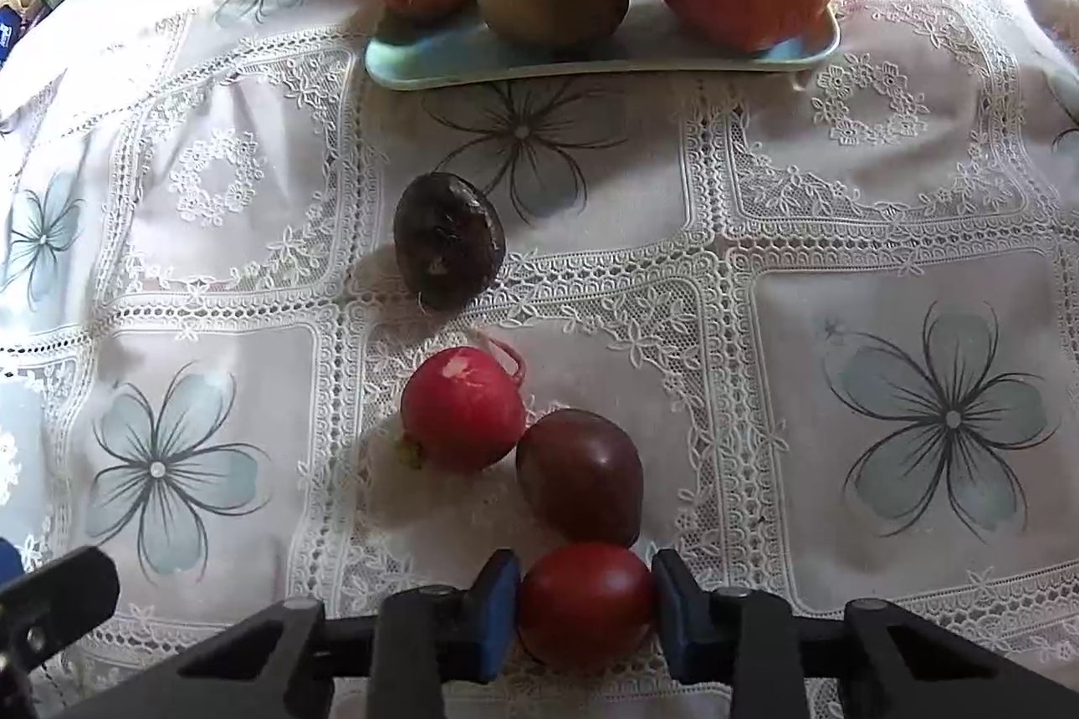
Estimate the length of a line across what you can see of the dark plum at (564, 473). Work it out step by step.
Physical size: about 3.6 cm
Endpoints: (515, 468), (644, 482)
Size in the image = sqrt((644 - 515)^2 + (482 - 468)^2) = 130 px
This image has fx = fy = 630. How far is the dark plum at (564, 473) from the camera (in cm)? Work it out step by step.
Distance = focal length * physical size / size in the image = 630 * 3.6 / 130 = 17.4 cm
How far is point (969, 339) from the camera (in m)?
0.181
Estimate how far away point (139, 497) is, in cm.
17.9
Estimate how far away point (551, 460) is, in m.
0.167
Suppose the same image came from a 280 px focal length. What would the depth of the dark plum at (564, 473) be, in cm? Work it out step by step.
Distance = focal length * physical size / size in the image = 280 * 3.6 / 130 = 7.8 cm
